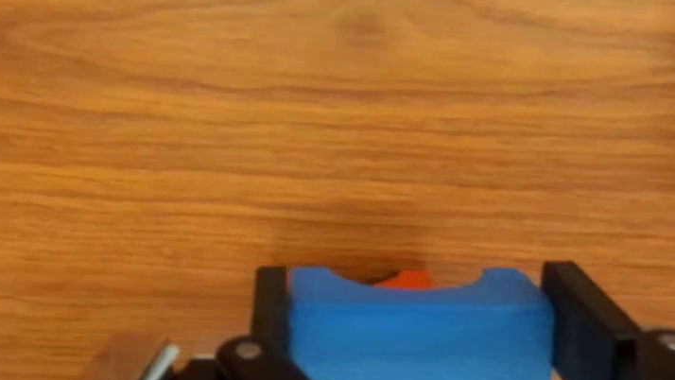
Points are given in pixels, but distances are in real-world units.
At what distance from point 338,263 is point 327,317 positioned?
119 mm

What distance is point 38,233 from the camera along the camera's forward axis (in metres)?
0.272

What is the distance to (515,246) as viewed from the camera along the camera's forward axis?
0.273 m

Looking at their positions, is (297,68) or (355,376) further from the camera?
(297,68)

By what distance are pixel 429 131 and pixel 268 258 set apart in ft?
0.261

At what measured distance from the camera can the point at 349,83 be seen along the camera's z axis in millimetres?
260

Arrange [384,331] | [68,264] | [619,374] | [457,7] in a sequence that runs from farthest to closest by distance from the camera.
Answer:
[68,264]
[457,7]
[384,331]
[619,374]

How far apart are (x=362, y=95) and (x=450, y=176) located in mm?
46

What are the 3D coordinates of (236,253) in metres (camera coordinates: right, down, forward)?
(-0.040, 0.025, 0.273)

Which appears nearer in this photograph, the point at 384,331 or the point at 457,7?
the point at 384,331

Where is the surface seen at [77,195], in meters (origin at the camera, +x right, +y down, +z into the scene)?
(-0.103, 0.002, 0.269)

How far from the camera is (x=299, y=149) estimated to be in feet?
0.870

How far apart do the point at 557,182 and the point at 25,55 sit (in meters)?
0.206

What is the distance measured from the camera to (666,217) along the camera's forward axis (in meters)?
0.270

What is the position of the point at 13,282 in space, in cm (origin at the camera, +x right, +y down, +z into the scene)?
(-13.3, 3.8, 27.7)

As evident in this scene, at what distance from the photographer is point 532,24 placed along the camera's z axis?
25.5cm

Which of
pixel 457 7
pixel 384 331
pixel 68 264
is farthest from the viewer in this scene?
pixel 68 264

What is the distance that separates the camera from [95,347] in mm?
282

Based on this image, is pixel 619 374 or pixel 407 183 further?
pixel 407 183

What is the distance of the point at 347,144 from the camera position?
0.265m

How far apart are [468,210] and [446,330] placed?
4.72 inches

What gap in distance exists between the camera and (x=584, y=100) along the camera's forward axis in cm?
26.0

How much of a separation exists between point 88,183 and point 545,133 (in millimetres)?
176
